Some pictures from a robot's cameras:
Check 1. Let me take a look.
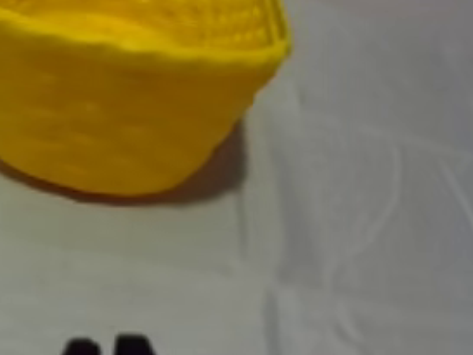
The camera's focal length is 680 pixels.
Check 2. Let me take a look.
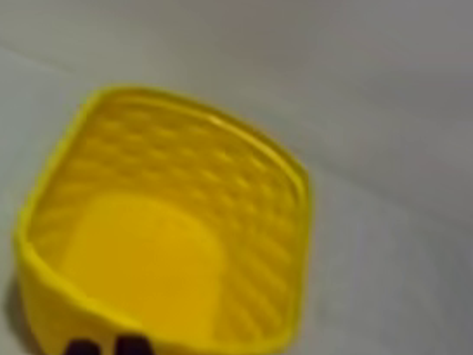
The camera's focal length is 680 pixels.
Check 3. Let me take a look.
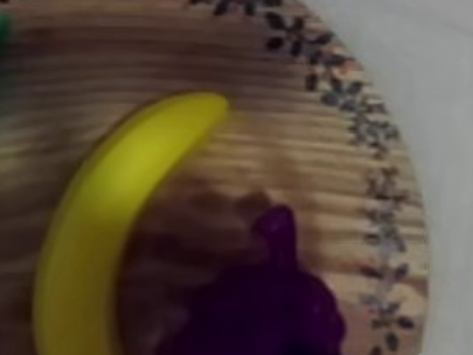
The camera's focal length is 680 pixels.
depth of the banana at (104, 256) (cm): 24.5
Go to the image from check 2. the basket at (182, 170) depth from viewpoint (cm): 55.6
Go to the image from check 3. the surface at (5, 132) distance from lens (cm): 27.5
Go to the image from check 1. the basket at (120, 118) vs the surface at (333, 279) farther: surface at (333, 279)
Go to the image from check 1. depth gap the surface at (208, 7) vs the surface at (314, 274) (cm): 10.4
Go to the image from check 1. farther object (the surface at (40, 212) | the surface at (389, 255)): surface at (389, 255)
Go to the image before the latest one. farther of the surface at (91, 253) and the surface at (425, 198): surface at (425, 198)
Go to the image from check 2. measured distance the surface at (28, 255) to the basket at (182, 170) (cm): 21.4
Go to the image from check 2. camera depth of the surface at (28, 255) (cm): 36.1
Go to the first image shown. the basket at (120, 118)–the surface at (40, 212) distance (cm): 7.1
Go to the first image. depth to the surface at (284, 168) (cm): 44.1
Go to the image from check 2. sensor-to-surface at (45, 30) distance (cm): 64.7
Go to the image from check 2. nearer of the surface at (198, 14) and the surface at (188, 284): surface at (188, 284)
